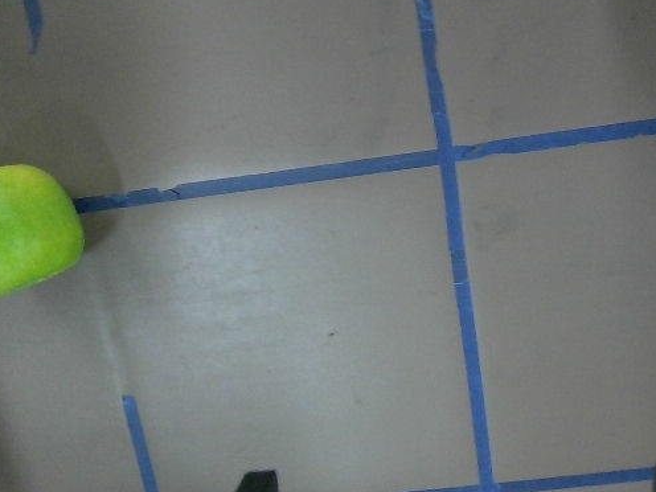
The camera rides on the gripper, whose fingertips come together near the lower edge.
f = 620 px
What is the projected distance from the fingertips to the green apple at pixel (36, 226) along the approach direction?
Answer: 7.9 in
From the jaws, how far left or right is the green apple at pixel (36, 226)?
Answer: 9.1 in left
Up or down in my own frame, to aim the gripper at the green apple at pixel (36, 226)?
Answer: up
